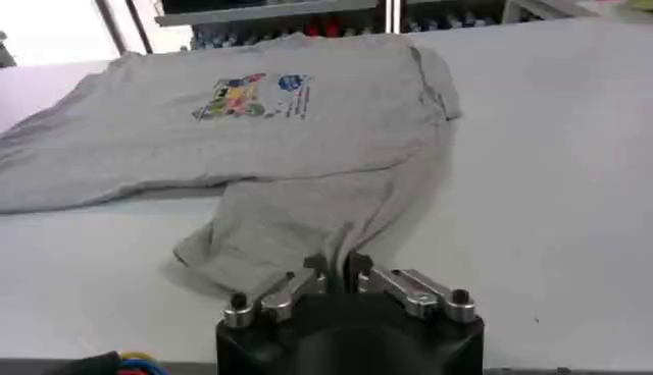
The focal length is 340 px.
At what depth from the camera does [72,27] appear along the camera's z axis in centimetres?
211.4

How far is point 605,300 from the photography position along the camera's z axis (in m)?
0.230

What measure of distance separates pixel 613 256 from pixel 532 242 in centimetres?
5.6

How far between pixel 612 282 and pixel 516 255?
6.3 centimetres

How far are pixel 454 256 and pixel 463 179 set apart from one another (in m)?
0.092

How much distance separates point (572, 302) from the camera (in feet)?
0.759

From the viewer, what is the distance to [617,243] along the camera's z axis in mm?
260

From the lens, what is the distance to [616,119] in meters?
0.370

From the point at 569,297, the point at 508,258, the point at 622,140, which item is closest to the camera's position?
the point at 569,297

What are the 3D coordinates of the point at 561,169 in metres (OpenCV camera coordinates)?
(0.223, -0.024, 0.323)

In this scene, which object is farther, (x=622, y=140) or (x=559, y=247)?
(x=622, y=140)

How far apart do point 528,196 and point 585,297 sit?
0.099m

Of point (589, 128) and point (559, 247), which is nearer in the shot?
point (559, 247)

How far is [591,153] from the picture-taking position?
33.5 cm

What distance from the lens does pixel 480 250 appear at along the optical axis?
0.878 ft

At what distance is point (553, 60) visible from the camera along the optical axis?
1.568ft

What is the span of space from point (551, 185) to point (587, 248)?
0.229 ft

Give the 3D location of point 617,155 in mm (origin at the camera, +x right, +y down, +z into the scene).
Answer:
(283, -38, 329)

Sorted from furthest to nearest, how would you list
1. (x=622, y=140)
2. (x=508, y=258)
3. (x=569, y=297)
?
(x=622, y=140) > (x=508, y=258) > (x=569, y=297)

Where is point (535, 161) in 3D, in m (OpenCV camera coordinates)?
(0.204, -0.033, 0.334)

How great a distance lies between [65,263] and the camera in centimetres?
29.6

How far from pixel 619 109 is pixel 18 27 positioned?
3.079 meters
